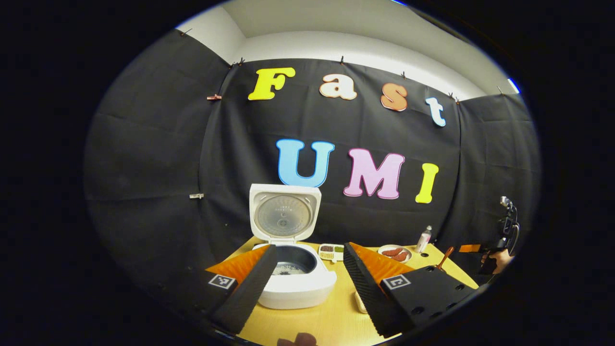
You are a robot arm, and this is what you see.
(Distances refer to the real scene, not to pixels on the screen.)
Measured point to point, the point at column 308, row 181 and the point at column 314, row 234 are 371 millimeters apart.
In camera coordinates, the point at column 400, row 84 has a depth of 729 millimeters.
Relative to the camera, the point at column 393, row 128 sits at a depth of 773 millimeters.
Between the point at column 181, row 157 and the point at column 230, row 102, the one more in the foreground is the point at column 181, row 157.
